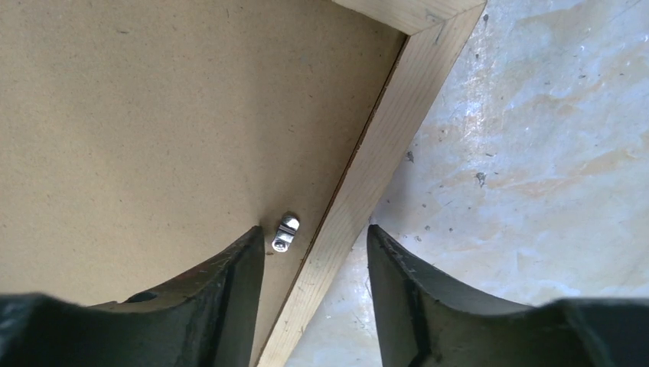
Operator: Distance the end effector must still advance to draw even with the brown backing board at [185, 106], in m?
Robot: About 0.029 metres
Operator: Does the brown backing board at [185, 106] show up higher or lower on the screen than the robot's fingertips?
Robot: Higher
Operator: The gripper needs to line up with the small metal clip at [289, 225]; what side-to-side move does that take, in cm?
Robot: 1.2 centimetres left
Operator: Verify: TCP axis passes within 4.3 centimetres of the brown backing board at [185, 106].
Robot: No
